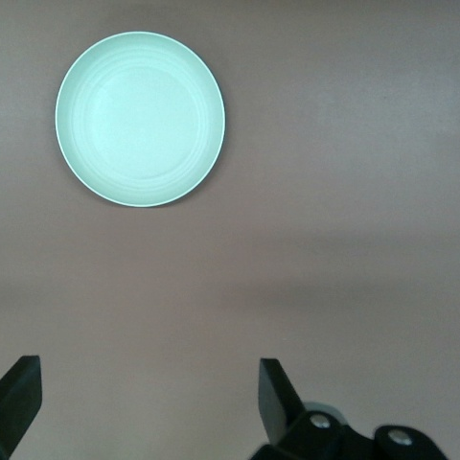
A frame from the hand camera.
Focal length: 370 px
Can the hand, opened 10 centimetres, get around the green plate at <140, 119>? Reply YES or NO. NO.
Estimate how far from the lens the green plate at <140, 119> is. Use a full sentence. Seen from the camera, the green plate at <140, 119> lies at a depth of 51.0 centimetres.
